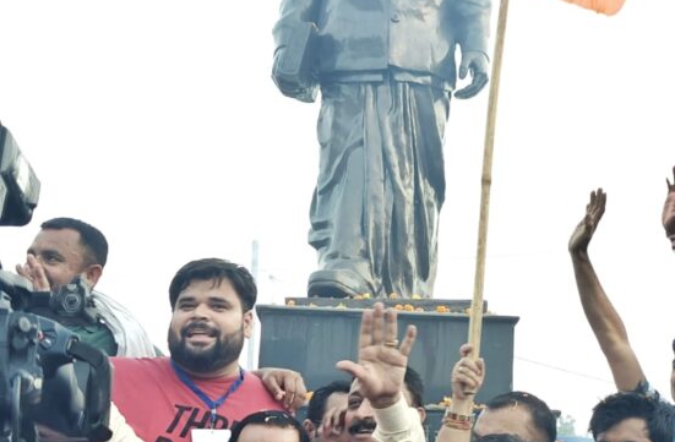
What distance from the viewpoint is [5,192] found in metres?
2.49

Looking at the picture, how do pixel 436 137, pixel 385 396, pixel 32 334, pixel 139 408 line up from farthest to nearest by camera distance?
1. pixel 436 137
2. pixel 139 408
3. pixel 385 396
4. pixel 32 334

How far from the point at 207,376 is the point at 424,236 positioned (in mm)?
4895

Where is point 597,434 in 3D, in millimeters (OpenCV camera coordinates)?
(861, 707, 4471)

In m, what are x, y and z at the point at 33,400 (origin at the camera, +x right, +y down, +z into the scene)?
(-0.54, 0.32, 2.38)

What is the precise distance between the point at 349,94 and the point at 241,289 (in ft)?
15.7

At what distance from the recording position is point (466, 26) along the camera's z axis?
9152 mm

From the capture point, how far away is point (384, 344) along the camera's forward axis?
3.52m

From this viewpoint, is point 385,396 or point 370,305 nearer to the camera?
point 385,396

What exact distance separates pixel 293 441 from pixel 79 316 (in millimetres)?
1037

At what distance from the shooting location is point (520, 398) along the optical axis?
4.70 metres

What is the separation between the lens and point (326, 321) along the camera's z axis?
7.88 m

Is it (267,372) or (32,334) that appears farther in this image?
(267,372)

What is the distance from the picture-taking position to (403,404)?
348 cm

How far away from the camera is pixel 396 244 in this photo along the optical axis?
9.05m

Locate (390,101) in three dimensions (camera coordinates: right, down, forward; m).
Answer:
(0.35, -0.80, 9.10)

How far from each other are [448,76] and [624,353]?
472 centimetres

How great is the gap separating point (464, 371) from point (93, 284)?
5.08 ft

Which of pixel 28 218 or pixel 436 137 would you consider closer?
pixel 28 218

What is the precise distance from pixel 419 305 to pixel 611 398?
375cm

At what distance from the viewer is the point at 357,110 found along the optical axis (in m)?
9.13

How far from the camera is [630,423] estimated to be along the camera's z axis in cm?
438

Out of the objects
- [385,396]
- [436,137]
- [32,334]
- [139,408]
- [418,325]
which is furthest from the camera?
[436,137]
